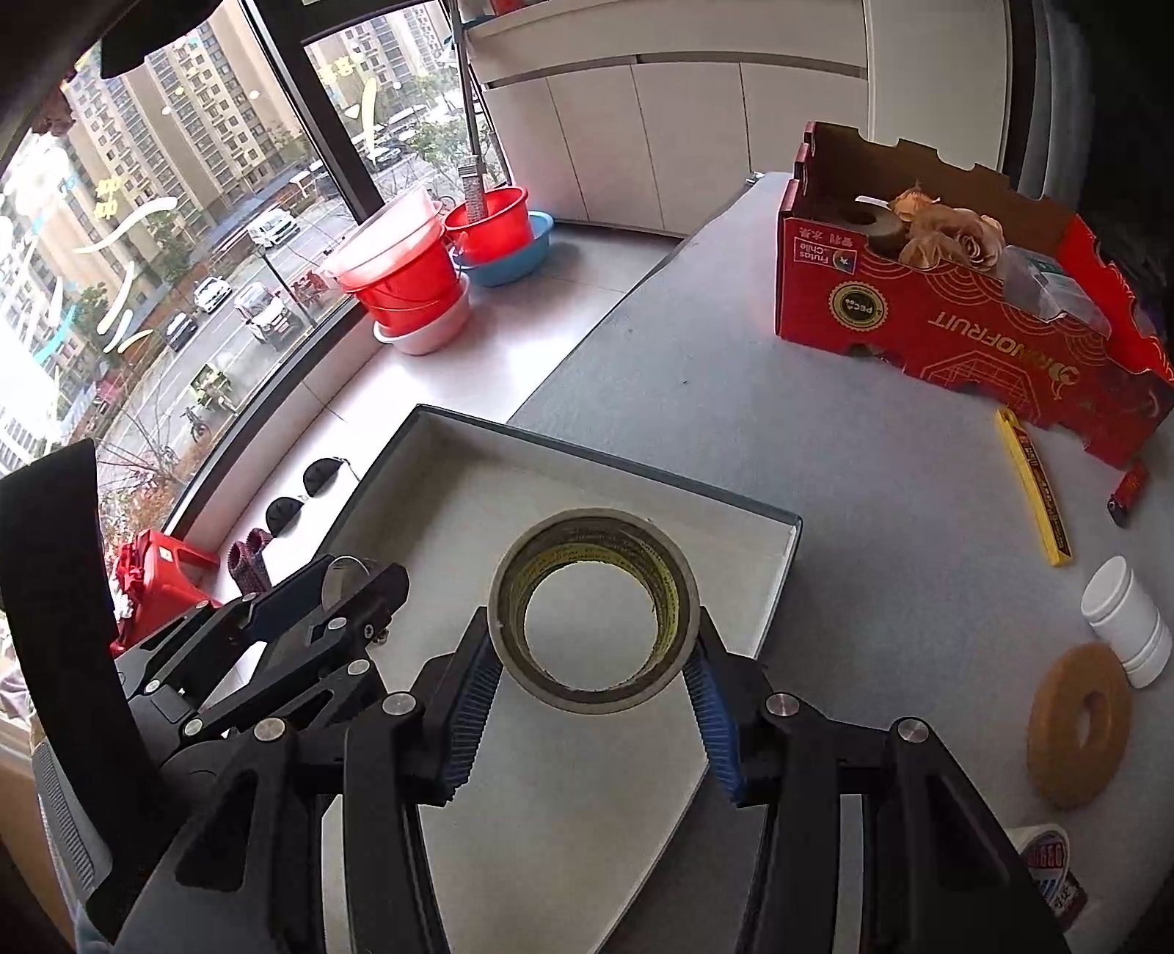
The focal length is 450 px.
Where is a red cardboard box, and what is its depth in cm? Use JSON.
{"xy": [943, 323], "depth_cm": 17.3}
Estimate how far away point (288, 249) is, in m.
0.971
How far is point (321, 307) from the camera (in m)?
1.155
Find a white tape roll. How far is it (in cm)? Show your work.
Pixel: (625, 541)
Opposite edges: (520, 537), (667, 684)
Apparent size = √((667 - 520)² + (684 - 537)²) = 208 px
Physical size ≈ 4.6 cm
Distance = focal length × physical size / apparent size = 450 × 4.6 / 208 = 10.0 cm
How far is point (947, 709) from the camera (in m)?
0.134
